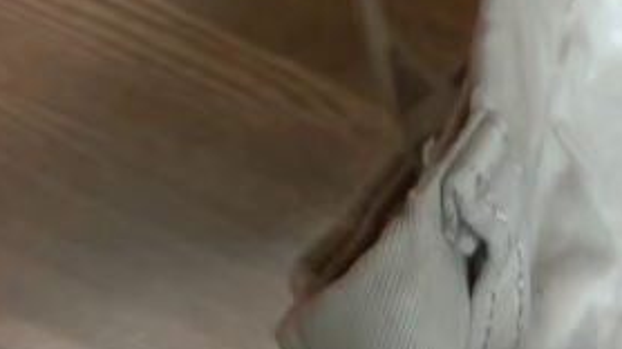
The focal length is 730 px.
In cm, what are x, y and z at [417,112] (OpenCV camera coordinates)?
(5.1, -2.9, 33.7)

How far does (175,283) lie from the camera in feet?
1.160

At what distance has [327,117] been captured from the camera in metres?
0.341

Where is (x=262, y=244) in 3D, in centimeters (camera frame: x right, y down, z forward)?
(-2.1, 3.3, 35.1)

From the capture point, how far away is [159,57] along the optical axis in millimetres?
336

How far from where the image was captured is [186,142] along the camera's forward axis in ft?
1.124

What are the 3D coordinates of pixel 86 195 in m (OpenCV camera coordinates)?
(-0.099, 0.009, 0.346)

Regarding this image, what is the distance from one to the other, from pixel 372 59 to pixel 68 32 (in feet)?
0.436

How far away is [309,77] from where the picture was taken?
13.28 inches

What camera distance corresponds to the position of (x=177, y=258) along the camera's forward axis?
352mm

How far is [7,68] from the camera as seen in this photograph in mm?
336

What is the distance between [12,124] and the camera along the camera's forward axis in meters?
0.340

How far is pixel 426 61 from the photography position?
33.6cm

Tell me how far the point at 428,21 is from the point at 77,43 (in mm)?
156

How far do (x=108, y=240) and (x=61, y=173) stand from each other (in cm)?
3.6
